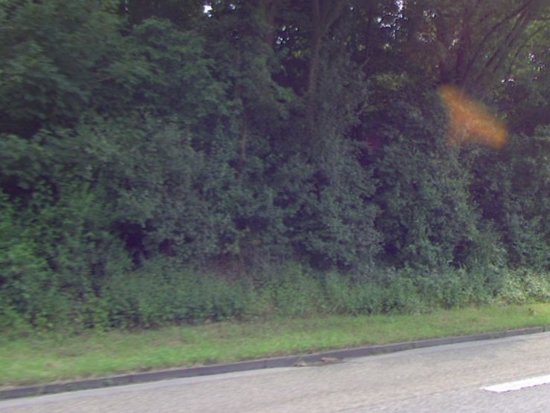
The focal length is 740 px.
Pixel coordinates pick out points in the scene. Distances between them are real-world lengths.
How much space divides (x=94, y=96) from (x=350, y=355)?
682 cm

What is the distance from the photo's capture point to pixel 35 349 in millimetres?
9572

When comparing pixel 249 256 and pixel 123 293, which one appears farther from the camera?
pixel 249 256

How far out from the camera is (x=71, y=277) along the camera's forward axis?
11.8 meters

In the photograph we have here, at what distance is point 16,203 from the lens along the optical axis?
1175cm

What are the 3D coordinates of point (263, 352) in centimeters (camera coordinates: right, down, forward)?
(-14, 190, 992)

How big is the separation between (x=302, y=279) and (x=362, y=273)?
6.29ft

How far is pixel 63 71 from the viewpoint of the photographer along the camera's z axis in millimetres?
13298

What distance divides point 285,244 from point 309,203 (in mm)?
1103

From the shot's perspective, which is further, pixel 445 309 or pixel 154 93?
pixel 445 309

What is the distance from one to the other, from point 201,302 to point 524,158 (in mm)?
12535

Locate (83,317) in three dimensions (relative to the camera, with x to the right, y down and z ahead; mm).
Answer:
(-2923, 1631, 11348)

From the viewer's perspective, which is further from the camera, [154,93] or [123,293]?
[154,93]

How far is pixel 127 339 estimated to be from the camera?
1047cm

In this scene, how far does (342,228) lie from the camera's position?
52.1 feet

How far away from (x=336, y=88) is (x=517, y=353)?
711 centimetres

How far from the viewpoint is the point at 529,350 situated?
10.7 m

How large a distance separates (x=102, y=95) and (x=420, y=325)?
7.14 m

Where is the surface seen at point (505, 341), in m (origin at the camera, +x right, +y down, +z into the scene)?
(3.80, 2.13, 11.95)

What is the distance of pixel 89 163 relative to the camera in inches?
479

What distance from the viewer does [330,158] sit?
53.2 ft

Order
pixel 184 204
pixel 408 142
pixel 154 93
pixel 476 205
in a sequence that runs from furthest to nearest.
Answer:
pixel 476 205
pixel 408 142
pixel 154 93
pixel 184 204

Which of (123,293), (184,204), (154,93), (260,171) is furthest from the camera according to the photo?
(260,171)
